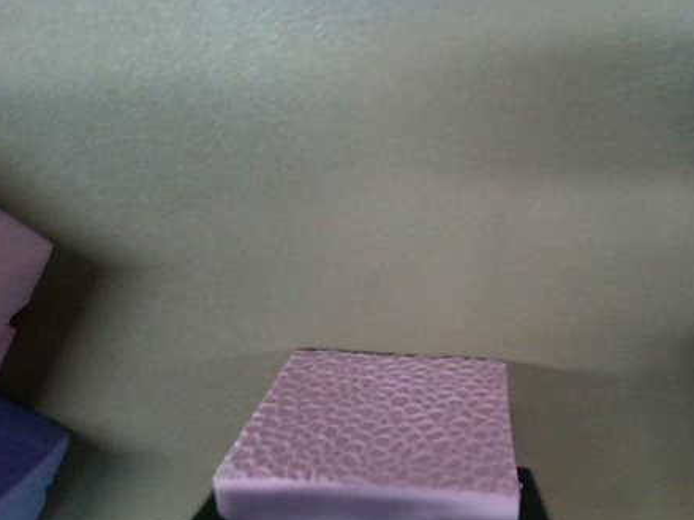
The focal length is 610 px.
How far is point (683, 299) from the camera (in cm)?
16.1
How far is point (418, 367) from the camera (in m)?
0.169
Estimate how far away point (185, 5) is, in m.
0.150
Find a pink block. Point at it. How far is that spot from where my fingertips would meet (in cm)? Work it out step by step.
Where the fingertips would meet: pixel (380, 513), depth ≈ 16.4 cm
Pink block: pixel (367, 487), depth ≈ 12.4 cm
Forward = object depth − fingertip depth = 12.4 − 16.4 = -4.0 cm
Right of the fingertips ≈ 0.0 cm
Down from the fingertips ≈ -2.1 cm
Total distance = √(forward² + right² + down²) = √((-4.0)² + 0.0² + (-2.1)²) = 4.5 cm
